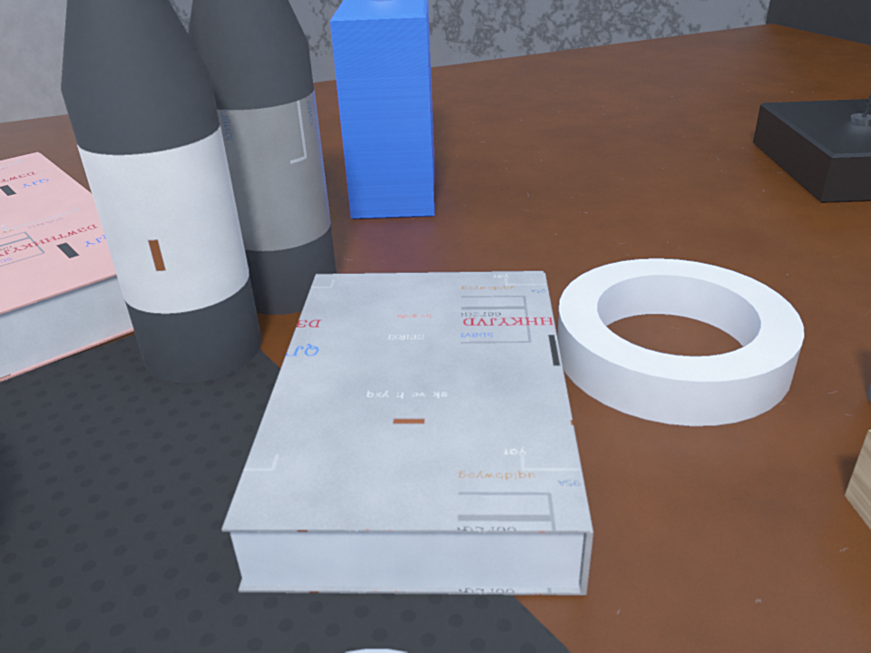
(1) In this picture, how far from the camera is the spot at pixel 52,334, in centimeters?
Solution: about 37.6 cm
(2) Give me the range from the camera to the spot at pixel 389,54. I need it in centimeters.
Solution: about 45.9 cm
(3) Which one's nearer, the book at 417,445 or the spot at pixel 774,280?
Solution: the book at 417,445
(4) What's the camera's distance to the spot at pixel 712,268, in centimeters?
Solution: about 39.1 cm
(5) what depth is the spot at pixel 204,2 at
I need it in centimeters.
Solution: about 33.8 cm
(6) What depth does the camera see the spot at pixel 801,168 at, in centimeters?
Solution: about 53.8 cm
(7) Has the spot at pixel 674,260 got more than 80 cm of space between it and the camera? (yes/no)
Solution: no
